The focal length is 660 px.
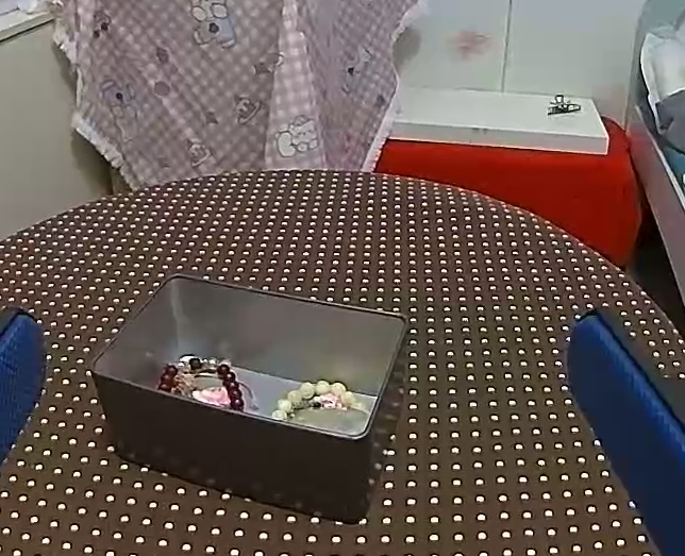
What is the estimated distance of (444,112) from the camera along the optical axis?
63.33 inches

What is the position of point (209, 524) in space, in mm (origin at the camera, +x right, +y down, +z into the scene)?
(-63, 125, 308)

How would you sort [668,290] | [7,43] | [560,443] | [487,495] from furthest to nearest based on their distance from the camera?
[668,290] > [7,43] > [560,443] > [487,495]

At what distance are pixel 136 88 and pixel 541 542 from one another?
3.670 ft

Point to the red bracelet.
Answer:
(206, 385)

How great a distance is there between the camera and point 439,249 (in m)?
0.52

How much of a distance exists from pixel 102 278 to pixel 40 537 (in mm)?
235

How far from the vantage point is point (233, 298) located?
1.208ft

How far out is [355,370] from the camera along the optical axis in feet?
1.23

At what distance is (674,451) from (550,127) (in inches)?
60.61

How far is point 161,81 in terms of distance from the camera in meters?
1.15

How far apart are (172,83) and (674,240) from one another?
3.394 feet

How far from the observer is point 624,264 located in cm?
158.2

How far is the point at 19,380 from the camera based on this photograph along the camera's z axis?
0.326 feet

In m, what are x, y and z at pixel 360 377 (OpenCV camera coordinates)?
(0.010, 0.058, 0.376)

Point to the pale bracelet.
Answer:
(317,402)

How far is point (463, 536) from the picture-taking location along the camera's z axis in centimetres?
30.4

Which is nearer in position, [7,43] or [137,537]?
[137,537]

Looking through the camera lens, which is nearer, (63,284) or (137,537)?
(137,537)
